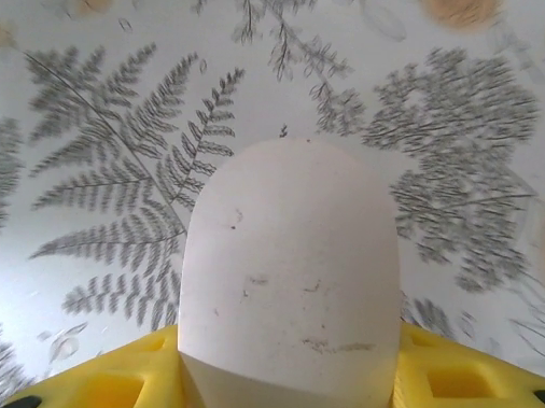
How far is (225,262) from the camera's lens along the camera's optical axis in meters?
0.075

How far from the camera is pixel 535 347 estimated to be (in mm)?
130

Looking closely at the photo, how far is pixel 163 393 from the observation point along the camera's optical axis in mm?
65

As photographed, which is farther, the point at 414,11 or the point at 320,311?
the point at 414,11

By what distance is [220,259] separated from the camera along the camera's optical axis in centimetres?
7.5

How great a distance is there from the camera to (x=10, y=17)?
17.5 centimetres

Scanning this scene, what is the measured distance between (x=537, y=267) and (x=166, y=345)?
11.8cm

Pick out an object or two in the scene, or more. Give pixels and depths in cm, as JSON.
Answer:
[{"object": "white pebble-shaped charging case", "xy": [293, 273], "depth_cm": 7.3}]

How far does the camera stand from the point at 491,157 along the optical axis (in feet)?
0.466

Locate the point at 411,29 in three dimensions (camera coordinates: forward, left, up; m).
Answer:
(0.154, -0.052, 0.066)

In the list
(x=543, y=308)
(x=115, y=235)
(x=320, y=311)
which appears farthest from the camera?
(x=115, y=235)

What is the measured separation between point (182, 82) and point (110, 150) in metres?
0.037

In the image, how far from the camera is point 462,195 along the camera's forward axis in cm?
14.1

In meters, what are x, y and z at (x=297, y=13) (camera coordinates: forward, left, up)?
(0.160, -0.010, 0.074)

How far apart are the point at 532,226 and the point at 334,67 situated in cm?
8.8

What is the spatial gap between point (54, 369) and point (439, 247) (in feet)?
0.448

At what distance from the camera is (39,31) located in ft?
0.564

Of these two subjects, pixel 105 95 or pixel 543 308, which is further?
pixel 105 95
